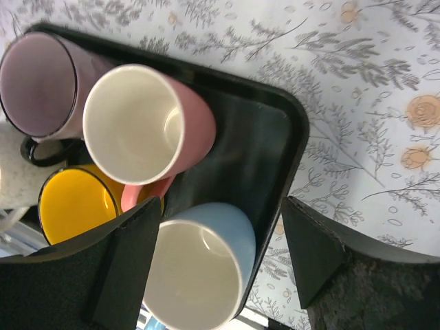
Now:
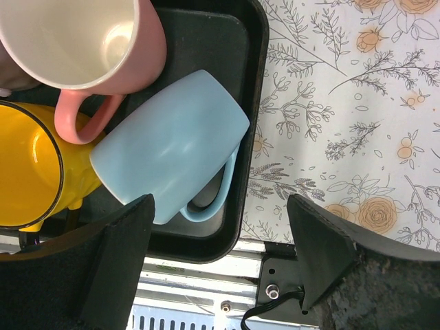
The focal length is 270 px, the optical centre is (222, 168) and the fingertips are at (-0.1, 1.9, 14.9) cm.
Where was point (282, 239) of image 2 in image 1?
[286, 321]
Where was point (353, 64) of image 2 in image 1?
[394, 178]
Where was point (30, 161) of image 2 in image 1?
[103, 206]
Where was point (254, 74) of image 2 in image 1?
[289, 164]
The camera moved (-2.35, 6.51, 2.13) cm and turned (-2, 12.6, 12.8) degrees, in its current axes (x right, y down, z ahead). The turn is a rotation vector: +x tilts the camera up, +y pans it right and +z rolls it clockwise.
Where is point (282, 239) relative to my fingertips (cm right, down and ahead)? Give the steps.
Match in image 1: (286, 321)
Lens distortion: small
With the camera's turn undone = (286, 321) rotated by (2, -12.6, -12.8) degrees = (255, 293)
Disparity in y = 293 - 239 = 54 px
Pixels from centre = 293 - 168 = 125 px
Depth = (focal length * move down - pixels from centre * move ahead) / disparity = (270 * 6.51 - 125 * 2.13) / 54 = (1757.7 - 266.25) / 54 = 1491.45 / 54 = 27.6 cm
Right of the camera = (x - centre x) * depth / focal length = (282 - 222) * 27.6 / 270 = 6.1 cm
Down from the camera = (y - centre y) * depth / focal length = (239 - 168) * 27.6 / 270 = 7.3 cm
Offset = (right, down, depth) - fingertips = (6.1, 7.3, 27.6) - (-0.1, 1.9, 14.9) = (6.2, 5.4, 12.7) cm
Between the fingers? no
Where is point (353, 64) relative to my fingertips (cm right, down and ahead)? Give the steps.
Match in image 1: (394, 178)
Lens distortion: small
With the camera's turn undone = (394, 178) rotated by (2, -12.6, -12.8) degrees = (318, 140)
Disparity in y = 140 - 64 = 76 px
Pixels from centre = 140 - 168 = -28 px
Depth = (focal length * move down - pixels from centre * move ahead) / disparity = (270 * 6.51 - (-28) * 2.13) / 76 = (1757.7 - (-59.64)) / 76 = 1817.34 / 76 = 23.9 cm
Right of the camera ≈ 11.8 cm
Down from the camera ≈ -9.2 cm
Offset = (right, down, depth) - fingertips = (11.8, -9.2, 23.9) - (-0.1, 1.9, 14.9) = (11.9, -11.1, 9.0) cm
Between the fingers? no
